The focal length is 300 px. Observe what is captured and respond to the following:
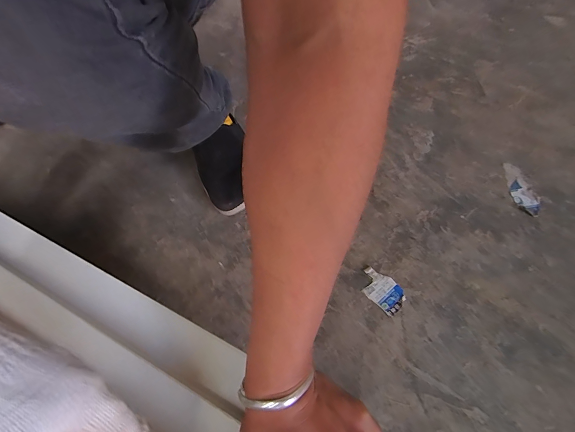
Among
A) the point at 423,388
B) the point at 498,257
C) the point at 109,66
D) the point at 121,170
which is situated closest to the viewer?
the point at 109,66

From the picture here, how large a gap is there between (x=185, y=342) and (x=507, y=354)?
410 millimetres

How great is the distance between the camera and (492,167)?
1.733 feet

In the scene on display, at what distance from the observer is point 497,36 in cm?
67.7

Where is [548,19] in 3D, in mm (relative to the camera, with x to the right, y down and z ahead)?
(590, -445, 686)

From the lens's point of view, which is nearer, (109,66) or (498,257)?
(109,66)

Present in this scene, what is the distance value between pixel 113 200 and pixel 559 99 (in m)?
0.866

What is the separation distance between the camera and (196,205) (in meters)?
0.516

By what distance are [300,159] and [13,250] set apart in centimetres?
36.5

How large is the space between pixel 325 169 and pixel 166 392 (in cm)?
23.4

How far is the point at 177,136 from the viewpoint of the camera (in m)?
0.364

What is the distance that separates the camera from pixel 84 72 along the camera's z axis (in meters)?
0.166

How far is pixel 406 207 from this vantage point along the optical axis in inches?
19.50

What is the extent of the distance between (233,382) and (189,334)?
63 millimetres

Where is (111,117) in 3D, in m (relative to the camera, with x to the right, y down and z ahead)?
(-0.117, -0.065, 0.201)

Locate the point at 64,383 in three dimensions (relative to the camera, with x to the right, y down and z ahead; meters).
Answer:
(-0.118, 0.088, 0.160)

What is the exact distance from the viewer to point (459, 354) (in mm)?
403

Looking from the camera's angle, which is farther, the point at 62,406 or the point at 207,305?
the point at 207,305

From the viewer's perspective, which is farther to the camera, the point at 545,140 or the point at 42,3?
the point at 545,140

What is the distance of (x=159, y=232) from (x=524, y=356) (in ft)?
1.814

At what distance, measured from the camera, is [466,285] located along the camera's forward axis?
441 mm

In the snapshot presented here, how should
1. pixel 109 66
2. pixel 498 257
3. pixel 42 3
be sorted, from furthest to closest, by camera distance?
pixel 498 257 > pixel 109 66 > pixel 42 3

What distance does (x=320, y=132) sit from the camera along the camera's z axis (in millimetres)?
151
